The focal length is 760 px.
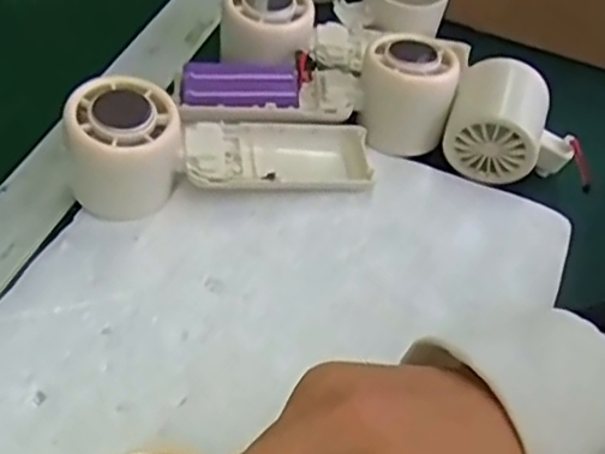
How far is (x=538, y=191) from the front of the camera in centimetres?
44.7

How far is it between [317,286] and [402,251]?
0.167ft

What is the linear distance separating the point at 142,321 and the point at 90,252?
52 mm

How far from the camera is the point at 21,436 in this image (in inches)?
13.04

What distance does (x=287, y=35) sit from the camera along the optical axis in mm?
459

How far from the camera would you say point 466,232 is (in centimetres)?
42.4

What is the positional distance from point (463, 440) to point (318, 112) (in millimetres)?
254

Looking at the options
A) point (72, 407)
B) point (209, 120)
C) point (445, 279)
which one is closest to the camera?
point (72, 407)

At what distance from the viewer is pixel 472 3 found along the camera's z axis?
0.531 metres

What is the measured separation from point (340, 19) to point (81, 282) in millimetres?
246

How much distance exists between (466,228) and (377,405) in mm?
223

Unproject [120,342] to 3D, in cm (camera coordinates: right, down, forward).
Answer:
(-8.5, 5.4, 36.0)

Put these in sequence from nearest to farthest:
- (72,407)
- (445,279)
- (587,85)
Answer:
1. (72,407)
2. (445,279)
3. (587,85)

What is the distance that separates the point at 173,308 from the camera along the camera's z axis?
374 mm

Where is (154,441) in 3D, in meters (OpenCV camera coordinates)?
(-0.064, 0.092, 0.331)

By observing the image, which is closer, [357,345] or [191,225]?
[357,345]

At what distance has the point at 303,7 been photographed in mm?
469

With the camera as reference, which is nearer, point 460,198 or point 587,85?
point 460,198

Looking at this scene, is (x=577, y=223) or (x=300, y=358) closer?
(x=300, y=358)

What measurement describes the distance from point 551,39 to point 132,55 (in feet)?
0.934

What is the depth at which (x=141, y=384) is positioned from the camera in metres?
0.349

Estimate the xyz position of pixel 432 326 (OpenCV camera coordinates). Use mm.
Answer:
(65, 49, 379)

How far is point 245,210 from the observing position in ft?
1.367
